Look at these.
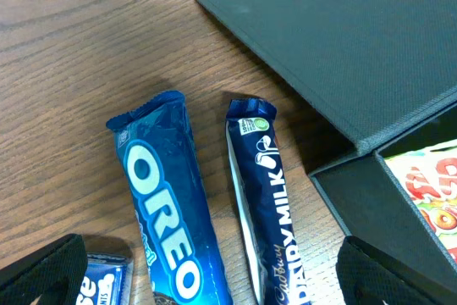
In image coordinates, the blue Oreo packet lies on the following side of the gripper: left.
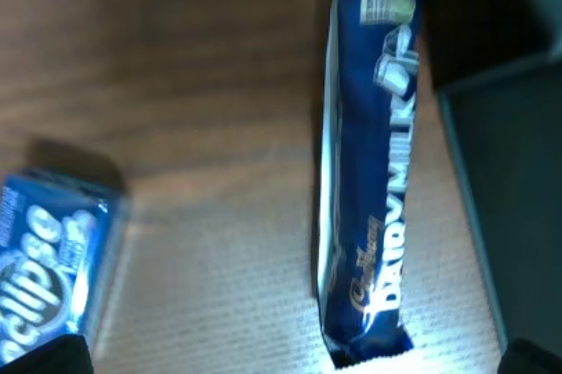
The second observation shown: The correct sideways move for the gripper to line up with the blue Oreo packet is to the left.
